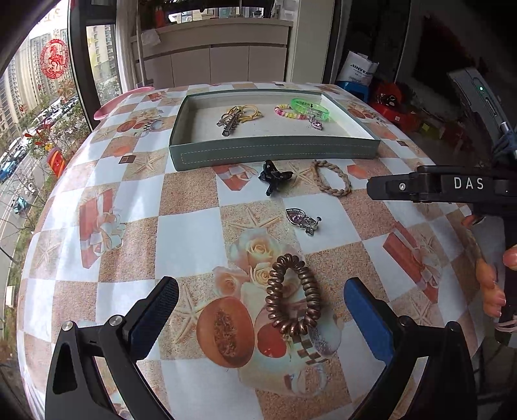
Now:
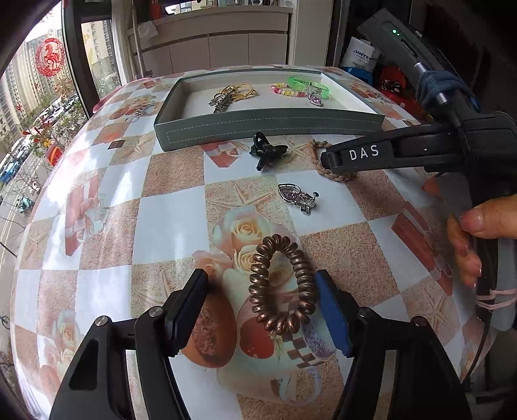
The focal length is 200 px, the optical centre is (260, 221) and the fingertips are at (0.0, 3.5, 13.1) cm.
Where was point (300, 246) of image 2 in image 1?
[305, 263]
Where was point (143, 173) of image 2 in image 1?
[159, 191]
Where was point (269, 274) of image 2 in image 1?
[283, 287]
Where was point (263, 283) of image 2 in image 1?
[277, 295]
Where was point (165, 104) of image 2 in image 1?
[176, 123]
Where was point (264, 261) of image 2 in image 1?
[279, 276]
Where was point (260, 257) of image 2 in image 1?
[276, 273]
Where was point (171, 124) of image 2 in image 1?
[185, 147]
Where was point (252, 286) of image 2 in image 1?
[268, 297]
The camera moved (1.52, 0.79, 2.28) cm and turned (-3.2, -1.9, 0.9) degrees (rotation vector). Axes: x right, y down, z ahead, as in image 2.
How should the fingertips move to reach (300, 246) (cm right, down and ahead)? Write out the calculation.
In image 1: (305, 263)
Lens distortion: too large to triangulate
Depth by eye ≈ 13.9 cm
Right of the camera = (x − centre x) × depth / focal length = (300 − 260) × 13.9 / 200 = 2.8 cm
Down from the camera = (y − centre y) × depth / focal length = (246 − 221) × 13.9 / 200 = 1.7 cm
From the fingertips = (right, down, depth) − fingertips = (2.8, 1.7, 13.9) − (0.0, 3.5, 13.1) = (2.8, -1.8, 0.8) cm
Is that point where the fingertips would close? maybe
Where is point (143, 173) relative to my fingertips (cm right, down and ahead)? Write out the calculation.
In image 1: (159, 191)
Lens distortion: too large to triangulate
Depth by eye ≈ 18.0 cm
Right of the camera ≈ -12.3 cm
Down from the camera ≈ -5.1 cm
From the fingertips = (right, down, depth) − fingertips = (-12.3, -5.1, 18.0) − (0.0, 3.5, 13.1) = (-12.3, -8.6, 4.9) cm
Is that point where the fingertips would close? no
